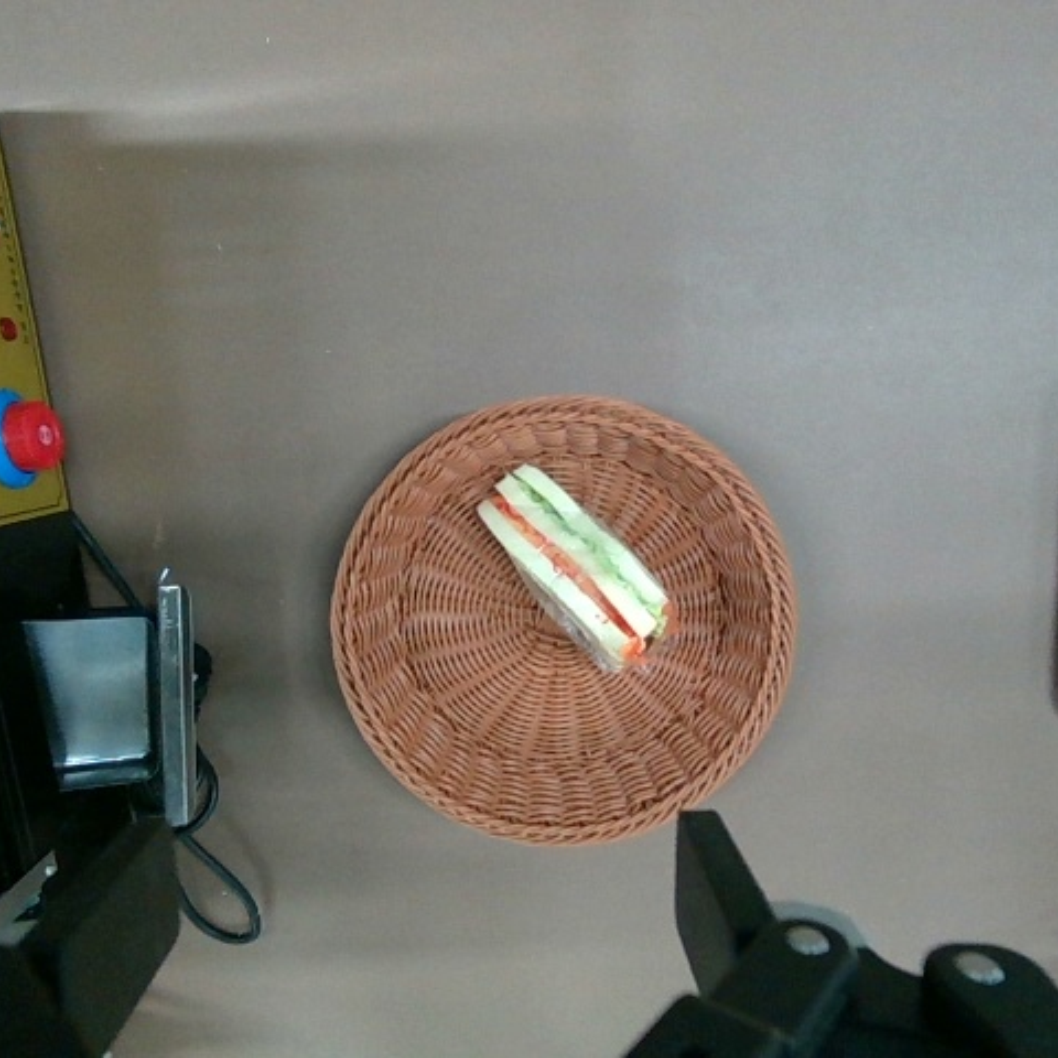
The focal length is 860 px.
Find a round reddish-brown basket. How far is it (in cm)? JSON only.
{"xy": [430, 660], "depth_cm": 58.9}
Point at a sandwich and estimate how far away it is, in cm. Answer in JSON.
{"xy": [574, 567], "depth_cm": 49.7}
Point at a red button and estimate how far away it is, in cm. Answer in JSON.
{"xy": [16, 437], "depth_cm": 48.8}
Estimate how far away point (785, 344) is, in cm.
56.9
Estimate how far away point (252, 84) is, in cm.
53.8
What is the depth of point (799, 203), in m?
0.554
